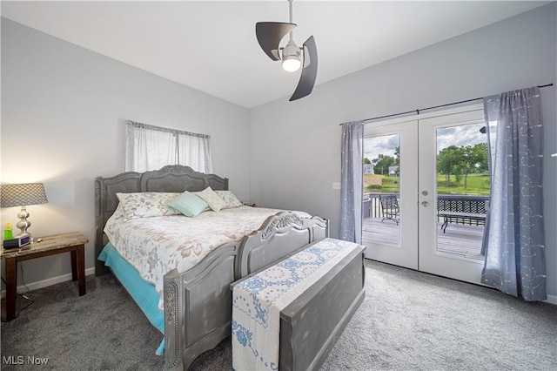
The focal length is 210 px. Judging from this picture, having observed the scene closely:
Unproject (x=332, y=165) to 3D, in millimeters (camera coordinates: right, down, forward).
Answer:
(943, -340, 3646)

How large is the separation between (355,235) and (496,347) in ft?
5.82

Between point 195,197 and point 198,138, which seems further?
point 198,138

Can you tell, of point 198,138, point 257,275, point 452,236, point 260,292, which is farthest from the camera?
point 198,138

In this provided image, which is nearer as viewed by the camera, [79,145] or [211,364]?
[211,364]

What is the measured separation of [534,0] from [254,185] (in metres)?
4.58

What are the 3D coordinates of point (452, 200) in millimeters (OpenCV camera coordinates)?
(2197, 193, 2660)

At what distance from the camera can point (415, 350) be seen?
156cm

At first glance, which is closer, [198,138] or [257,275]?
[257,275]

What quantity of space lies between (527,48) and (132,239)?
14.6 ft

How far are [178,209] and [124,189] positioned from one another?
90cm

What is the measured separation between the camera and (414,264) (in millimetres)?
2912

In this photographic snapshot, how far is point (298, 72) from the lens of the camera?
3.32 meters

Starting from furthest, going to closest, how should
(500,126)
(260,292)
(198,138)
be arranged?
(198,138)
(500,126)
(260,292)

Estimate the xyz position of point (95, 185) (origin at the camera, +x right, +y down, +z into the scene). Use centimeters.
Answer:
(-247, 1, 283)

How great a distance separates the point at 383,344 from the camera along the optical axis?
1.62 meters

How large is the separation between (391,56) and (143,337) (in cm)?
426

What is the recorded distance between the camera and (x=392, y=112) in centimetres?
304

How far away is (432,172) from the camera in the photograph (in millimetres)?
2764

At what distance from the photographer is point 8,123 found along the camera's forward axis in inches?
90.0

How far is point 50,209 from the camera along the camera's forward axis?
2.54 meters

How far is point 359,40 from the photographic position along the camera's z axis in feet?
8.61

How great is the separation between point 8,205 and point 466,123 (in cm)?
495
